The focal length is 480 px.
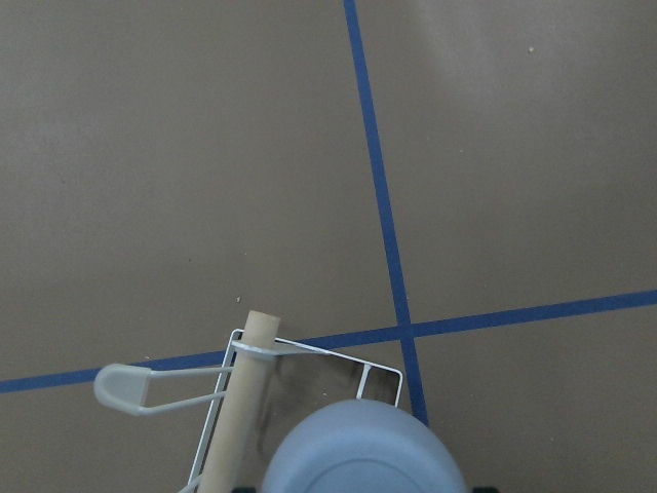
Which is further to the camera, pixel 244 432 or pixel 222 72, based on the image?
pixel 222 72

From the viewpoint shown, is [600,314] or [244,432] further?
[600,314]

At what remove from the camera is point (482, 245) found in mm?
361

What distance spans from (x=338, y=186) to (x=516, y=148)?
0.143 meters

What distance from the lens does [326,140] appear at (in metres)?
0.398

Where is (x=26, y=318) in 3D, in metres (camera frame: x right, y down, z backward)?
(-0.256, 0.060, -0.403)

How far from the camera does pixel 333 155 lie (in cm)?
39.4

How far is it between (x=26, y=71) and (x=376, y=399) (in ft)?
1.461

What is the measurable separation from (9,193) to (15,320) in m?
0.117

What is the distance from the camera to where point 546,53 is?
38.6cm

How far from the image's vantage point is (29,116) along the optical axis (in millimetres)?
446

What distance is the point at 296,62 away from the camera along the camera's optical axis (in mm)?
417

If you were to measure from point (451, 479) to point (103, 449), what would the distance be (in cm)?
31.1

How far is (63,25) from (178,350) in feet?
1.121

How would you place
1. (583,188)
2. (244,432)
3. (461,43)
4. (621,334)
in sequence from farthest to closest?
(461,43), (583,188), (621,334), (244,432)

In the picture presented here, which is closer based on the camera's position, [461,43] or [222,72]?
[461,43]

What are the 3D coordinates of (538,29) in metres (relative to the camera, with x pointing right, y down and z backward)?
(0.173, -0.180, -0.391)

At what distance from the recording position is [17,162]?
0.437 meters

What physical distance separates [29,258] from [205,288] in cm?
16.6

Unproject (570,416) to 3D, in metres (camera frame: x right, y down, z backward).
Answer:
(0.167, 0.116, -0.328)

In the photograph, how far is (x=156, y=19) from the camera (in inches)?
17.67

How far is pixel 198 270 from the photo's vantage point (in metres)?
0.390

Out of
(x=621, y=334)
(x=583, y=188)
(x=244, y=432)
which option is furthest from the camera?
(x=583, y=188)
